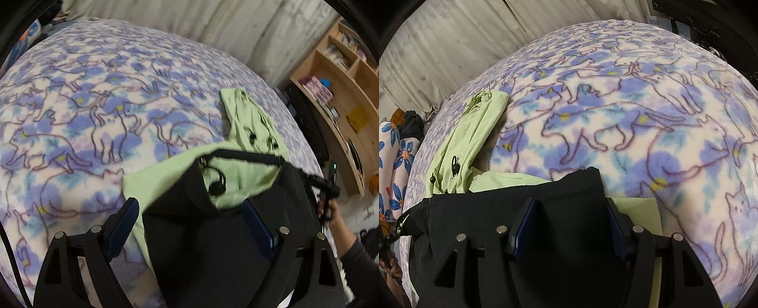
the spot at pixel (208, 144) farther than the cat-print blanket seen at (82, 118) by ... 2.9 in
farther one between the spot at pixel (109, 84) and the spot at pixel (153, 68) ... the spot at pixel (153, 68)
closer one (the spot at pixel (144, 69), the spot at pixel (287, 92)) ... the spot at pixel (144, 69)
